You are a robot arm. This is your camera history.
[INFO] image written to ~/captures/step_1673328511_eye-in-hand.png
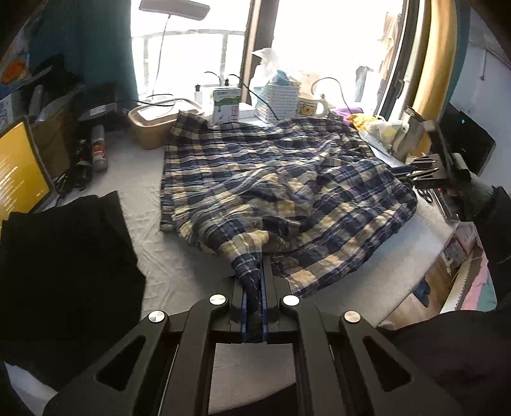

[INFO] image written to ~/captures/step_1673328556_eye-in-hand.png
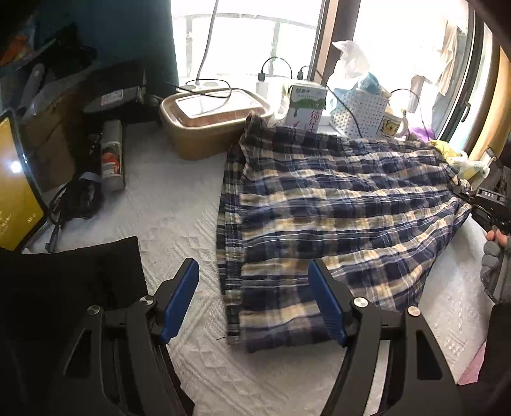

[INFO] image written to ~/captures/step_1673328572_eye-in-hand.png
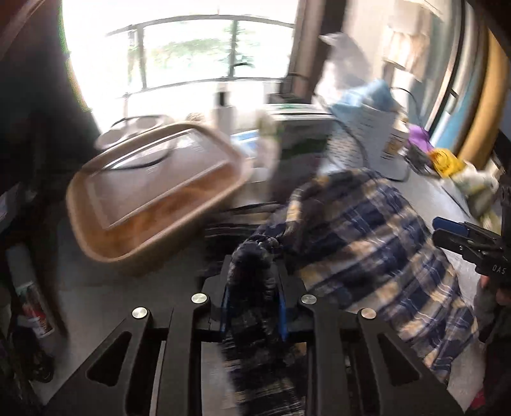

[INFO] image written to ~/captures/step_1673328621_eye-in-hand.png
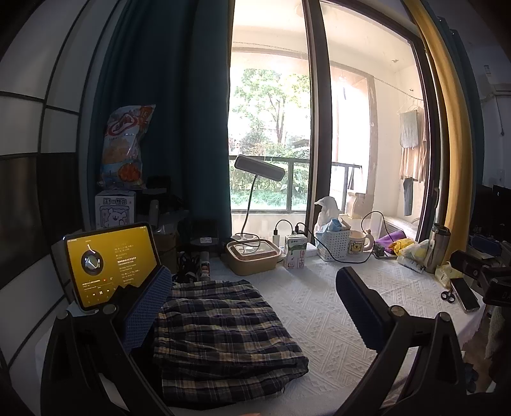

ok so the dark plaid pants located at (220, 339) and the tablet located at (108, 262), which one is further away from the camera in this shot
The tablet.
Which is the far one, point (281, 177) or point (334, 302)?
Point (281, 177).
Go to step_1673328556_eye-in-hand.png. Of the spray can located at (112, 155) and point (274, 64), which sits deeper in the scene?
Point (274, 64).
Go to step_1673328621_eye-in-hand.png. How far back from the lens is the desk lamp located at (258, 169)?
0.557 m.
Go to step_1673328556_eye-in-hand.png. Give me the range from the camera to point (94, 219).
0.173 m.
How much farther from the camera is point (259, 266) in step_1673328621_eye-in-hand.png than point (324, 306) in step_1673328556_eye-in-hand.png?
0.469 m.
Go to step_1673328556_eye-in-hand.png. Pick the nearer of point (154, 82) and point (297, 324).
Point (297, 324).
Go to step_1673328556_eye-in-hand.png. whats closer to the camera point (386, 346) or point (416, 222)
Point (386, 346).
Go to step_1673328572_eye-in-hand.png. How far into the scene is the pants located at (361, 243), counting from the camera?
0.122 m.
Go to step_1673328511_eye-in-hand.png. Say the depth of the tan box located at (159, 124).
0.308 m.
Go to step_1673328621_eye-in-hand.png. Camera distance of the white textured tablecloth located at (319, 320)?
0.363 m.
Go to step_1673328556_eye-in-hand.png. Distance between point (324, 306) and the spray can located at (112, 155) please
0.245 m.
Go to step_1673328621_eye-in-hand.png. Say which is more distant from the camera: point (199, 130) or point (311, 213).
Point (311, 213).
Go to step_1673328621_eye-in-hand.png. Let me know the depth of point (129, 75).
0.463 m.
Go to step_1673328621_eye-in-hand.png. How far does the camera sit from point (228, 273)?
0.554 m.
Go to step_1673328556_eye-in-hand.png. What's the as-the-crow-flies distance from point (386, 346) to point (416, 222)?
0.170 m.
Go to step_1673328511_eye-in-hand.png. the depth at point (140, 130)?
0.301 m.
